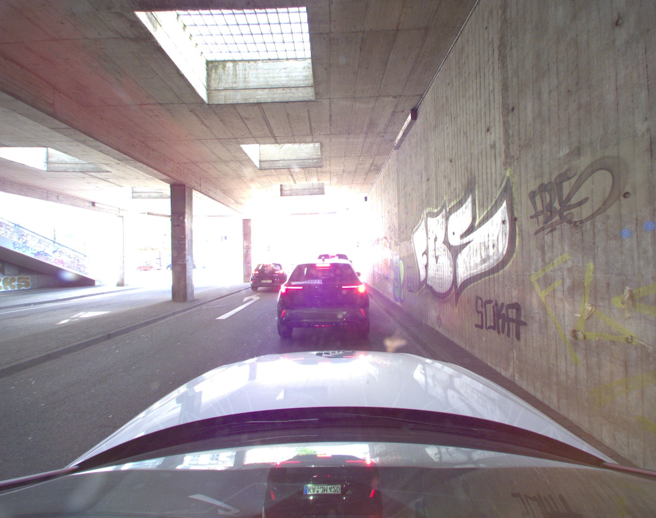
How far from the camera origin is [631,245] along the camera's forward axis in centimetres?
169

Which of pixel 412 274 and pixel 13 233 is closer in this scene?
pixel 412 274

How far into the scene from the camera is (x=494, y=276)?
122 inches

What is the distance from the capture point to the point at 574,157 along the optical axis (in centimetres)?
206

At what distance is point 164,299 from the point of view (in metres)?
9.86

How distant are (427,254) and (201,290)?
11362mm

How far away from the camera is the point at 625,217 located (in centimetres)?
172

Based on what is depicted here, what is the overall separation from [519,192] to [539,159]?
355 millimetres

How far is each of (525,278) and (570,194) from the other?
35.6 inches

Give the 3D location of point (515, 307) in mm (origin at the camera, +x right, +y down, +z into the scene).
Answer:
(2048, 552, 2754)

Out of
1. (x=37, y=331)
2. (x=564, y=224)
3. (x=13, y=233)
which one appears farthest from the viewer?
(x=13, y=233)

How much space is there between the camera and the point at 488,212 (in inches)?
125

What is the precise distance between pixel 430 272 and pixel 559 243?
2.92 m

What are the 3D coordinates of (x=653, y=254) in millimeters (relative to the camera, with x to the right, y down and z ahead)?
(2053, -22, 1572)

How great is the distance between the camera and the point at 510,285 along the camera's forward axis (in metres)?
2.81

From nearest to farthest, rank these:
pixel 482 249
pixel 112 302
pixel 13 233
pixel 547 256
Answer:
pixel 547 256
pixel 482 249
pixel 112 302
pixel 13 233

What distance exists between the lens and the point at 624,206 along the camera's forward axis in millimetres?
1728

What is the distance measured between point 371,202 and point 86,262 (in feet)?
57.2

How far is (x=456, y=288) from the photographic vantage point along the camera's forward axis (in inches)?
160

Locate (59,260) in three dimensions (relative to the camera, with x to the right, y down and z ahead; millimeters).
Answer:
(-15024, 186, 13512)

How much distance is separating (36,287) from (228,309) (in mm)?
15122

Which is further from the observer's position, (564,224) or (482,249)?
(482,249)
